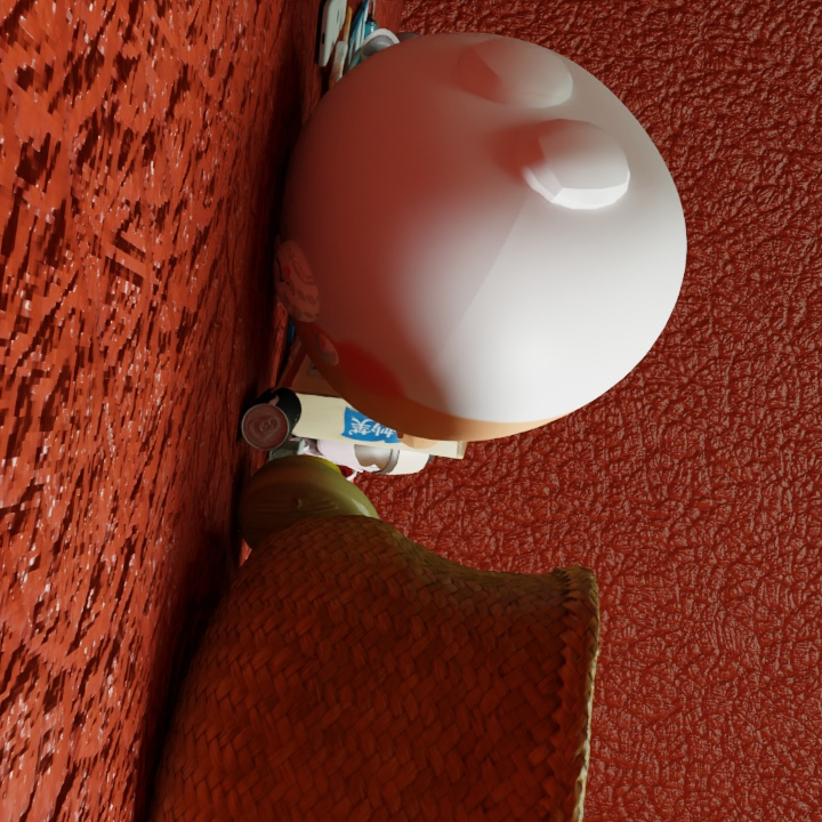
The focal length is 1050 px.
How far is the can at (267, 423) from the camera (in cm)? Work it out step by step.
Edges: (271, 389), (270, 451)
True span ≈ 4.0 cm
Span in the image = √((271 - 270)² + (451 - 389)²) = 62 px
Distance = focal length × true span / span in the image = 1050 × 4.0 / 62 = 67.7 cm
